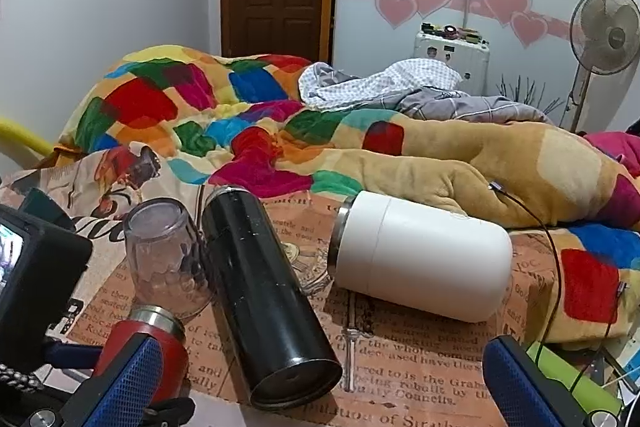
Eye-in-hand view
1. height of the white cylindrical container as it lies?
Approximately 85mm
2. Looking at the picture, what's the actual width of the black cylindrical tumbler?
Approximately 56mm
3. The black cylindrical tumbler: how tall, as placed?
Approximately 64mm
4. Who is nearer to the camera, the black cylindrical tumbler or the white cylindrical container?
The black cylindrical tumbler
